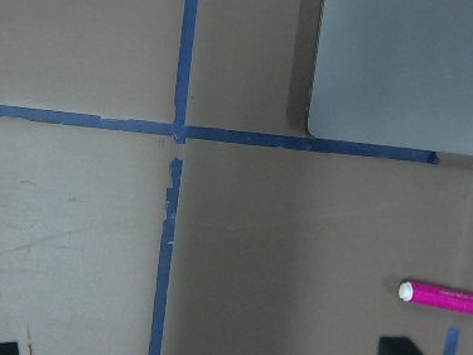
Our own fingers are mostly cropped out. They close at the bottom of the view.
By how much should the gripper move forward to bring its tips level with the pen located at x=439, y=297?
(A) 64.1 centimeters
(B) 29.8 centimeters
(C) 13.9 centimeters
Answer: (B)
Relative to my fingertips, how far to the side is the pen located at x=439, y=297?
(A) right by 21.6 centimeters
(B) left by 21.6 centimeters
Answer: (A)
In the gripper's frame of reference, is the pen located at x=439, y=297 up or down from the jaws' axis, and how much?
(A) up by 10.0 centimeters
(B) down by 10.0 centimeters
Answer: (B)
